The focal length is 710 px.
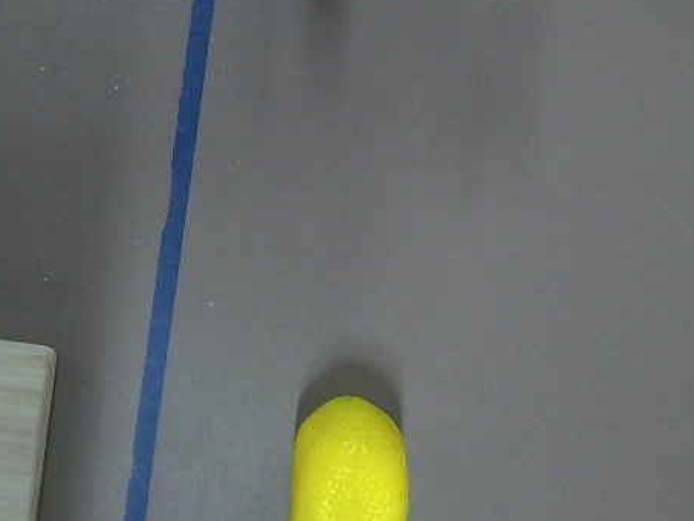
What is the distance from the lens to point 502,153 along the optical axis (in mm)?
337

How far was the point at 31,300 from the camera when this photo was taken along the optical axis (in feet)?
1.060

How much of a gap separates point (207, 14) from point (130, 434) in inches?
7.83

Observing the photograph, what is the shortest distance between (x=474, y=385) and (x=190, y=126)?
184 millimetres

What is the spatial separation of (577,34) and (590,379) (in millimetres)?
168

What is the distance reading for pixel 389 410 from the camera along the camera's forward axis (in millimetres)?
346

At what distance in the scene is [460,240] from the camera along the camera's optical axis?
1.116 feet

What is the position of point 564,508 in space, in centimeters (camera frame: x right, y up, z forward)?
(10.8, -12.2, 36.1)

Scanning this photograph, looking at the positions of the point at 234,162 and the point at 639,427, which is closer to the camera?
the point at 234,162

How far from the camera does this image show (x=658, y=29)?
0.337 m

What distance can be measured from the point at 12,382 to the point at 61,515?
0.070 meters

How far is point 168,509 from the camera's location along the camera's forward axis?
341mm

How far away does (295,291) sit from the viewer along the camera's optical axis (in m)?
0.335

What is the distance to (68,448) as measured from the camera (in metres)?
0.333

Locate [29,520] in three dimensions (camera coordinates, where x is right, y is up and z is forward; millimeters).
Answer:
(-145, -119, 327)

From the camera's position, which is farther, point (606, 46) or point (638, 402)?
point (638, 402)

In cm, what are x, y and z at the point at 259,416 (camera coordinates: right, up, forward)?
(-4.2, -7.4, 34.0)

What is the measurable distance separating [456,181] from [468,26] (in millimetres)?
73

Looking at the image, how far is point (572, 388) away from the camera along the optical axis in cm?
35.4

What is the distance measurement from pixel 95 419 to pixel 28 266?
78mm

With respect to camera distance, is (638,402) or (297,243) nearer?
(297,243)
